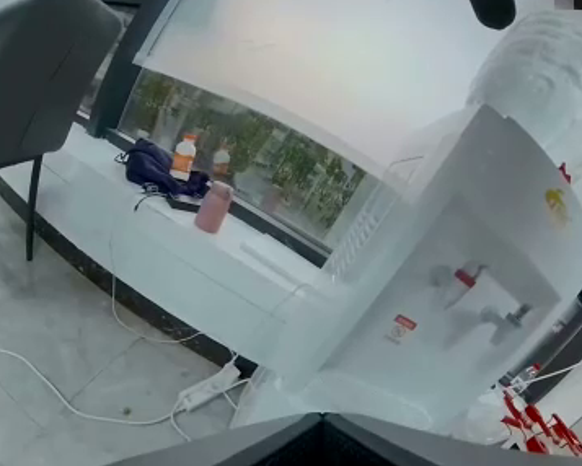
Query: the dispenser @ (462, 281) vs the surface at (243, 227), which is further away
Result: surface at (243, 227)
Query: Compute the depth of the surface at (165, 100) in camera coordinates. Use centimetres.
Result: 104.2
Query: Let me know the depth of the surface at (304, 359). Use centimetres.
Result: 30.5
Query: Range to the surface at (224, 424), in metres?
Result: 0.548
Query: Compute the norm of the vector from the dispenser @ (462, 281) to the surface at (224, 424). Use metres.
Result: 0.692
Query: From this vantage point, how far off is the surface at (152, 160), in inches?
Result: 31.6
